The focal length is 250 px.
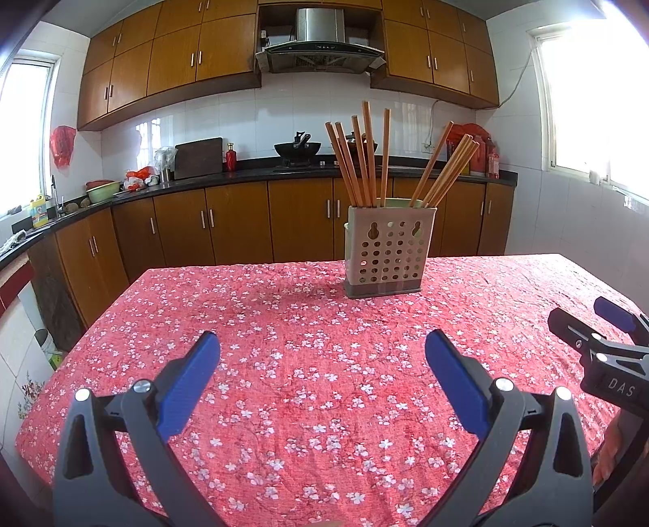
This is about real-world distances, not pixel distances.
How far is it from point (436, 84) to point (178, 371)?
6.850 ft

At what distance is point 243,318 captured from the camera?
33.3 centimetres

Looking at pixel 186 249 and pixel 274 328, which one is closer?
pixel 274 328

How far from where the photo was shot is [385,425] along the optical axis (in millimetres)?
182

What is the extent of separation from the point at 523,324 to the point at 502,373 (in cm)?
13.1

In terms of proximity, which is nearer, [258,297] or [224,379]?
[224,379]

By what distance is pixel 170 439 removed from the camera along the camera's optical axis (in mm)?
151

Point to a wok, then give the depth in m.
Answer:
[299, 151], 1.459 m

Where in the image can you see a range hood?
(321,41)

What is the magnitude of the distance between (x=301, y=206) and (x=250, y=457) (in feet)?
4.479

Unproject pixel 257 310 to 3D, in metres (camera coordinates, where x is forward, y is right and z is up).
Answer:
(0.353, -0.096, -0.067)

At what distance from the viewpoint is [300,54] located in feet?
3.915

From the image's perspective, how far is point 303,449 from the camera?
16.2cm

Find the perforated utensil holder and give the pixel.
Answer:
[387,253]

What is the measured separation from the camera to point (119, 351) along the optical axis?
0.784ft

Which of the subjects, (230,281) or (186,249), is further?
(186,249)

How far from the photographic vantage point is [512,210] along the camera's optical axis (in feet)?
5.305

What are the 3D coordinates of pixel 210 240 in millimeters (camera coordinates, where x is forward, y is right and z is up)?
(1418, -692, 149)

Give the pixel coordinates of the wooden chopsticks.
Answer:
(367, 162)

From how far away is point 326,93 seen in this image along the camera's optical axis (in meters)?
1.636

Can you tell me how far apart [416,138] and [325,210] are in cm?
117.4

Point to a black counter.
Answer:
(252, 166)
